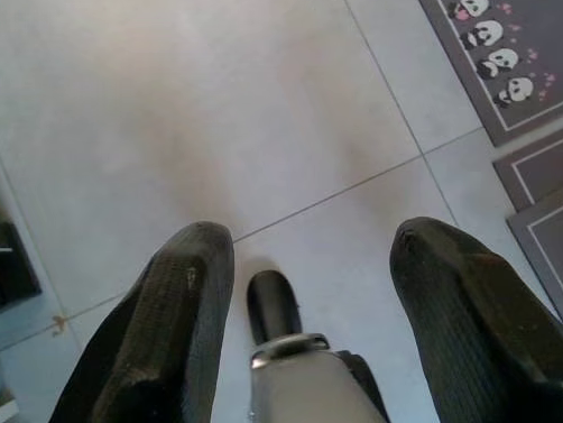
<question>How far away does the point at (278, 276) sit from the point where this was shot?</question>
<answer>~64.8 centimeters</answer>
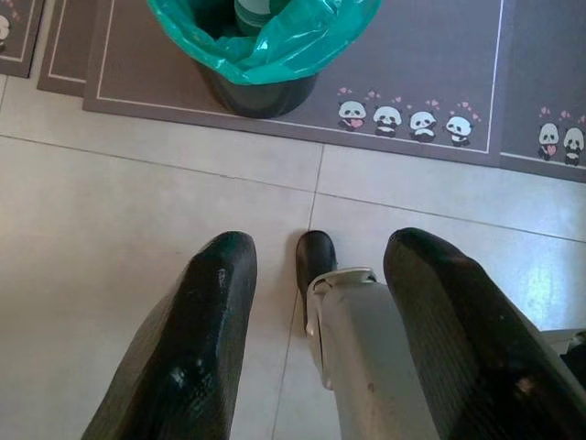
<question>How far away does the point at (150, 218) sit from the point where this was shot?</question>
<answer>~63.6 centimeters</answer>
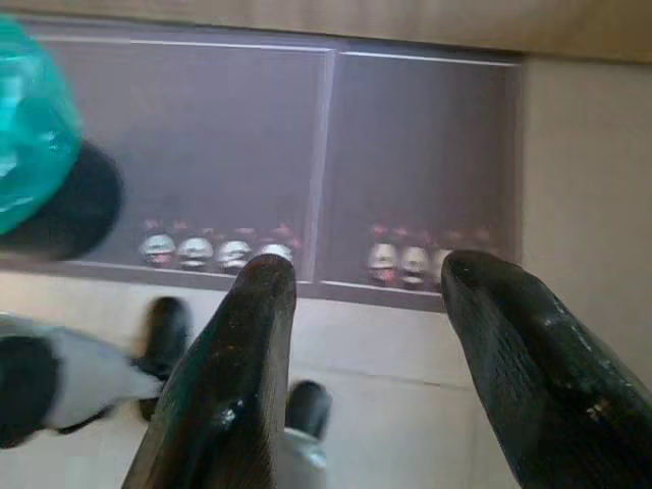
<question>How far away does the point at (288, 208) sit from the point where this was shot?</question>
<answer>~66.4 centimeters</answer>
